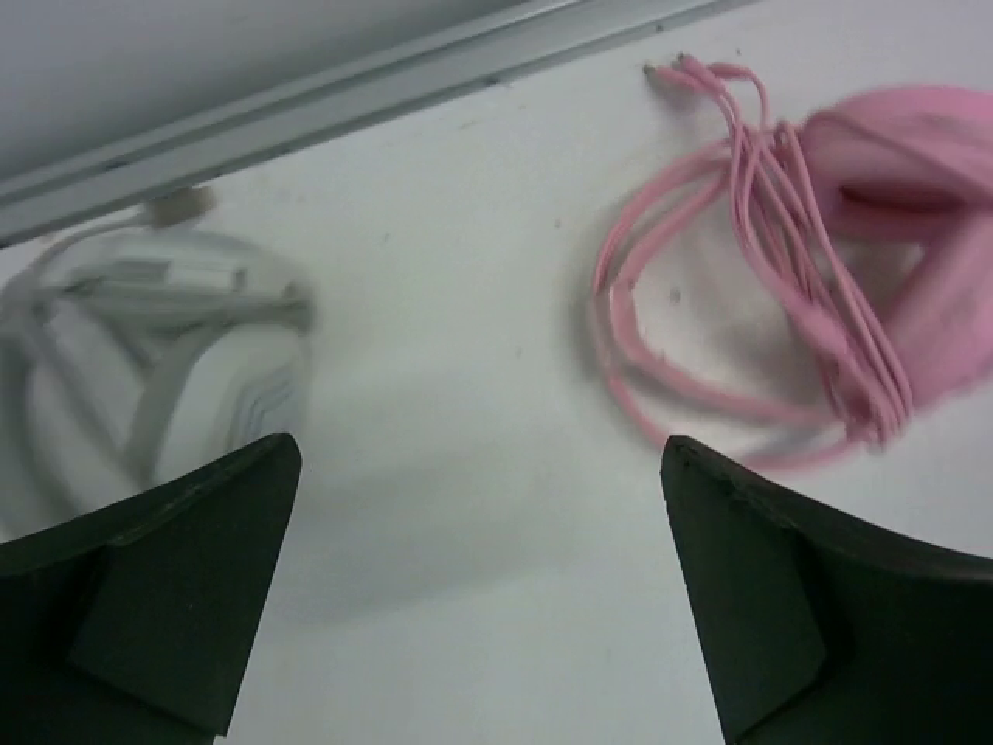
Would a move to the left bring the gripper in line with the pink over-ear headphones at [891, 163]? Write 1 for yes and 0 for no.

0

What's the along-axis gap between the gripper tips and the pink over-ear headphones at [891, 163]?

16.7cm

